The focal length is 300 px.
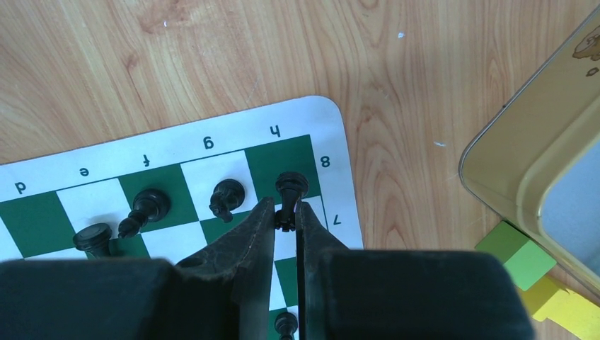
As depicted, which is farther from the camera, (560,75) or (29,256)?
(29,256)

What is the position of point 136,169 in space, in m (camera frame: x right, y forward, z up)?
(-0.090, 0.170, -0.001)

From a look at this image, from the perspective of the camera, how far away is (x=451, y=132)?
172mm

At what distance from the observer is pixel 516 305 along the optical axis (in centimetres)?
3.1

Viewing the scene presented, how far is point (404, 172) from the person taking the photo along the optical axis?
0.584 ft

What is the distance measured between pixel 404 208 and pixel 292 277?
82mm

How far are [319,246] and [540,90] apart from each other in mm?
149

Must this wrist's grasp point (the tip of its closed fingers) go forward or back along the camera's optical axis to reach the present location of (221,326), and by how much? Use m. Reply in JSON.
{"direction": "back", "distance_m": 0.092}

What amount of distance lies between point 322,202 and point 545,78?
0.13 meters

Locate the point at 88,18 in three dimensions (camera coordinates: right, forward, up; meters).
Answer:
(-0.102, 0.148, 0.073)

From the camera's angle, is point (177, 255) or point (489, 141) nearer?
point (489, 141)

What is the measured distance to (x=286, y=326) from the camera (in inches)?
7.77

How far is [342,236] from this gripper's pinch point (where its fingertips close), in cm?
5.6

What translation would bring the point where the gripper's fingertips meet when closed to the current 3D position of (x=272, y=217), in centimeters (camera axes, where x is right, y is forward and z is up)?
(-0.4, -2.0, -0.3)

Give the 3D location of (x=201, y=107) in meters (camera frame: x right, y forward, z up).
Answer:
(-0.051, 0.162, 0.033)

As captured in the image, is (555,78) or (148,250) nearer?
(555,78)

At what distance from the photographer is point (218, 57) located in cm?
15.5

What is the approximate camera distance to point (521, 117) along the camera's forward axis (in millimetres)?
152

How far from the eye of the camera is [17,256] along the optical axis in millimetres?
183

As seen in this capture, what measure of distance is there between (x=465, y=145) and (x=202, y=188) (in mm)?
154

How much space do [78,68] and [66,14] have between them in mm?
25

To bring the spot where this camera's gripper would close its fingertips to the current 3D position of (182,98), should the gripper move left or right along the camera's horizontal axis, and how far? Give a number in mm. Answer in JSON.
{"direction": "left", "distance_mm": 55}

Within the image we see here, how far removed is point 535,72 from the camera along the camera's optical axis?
16.2 cm

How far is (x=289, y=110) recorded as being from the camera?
0.16 m
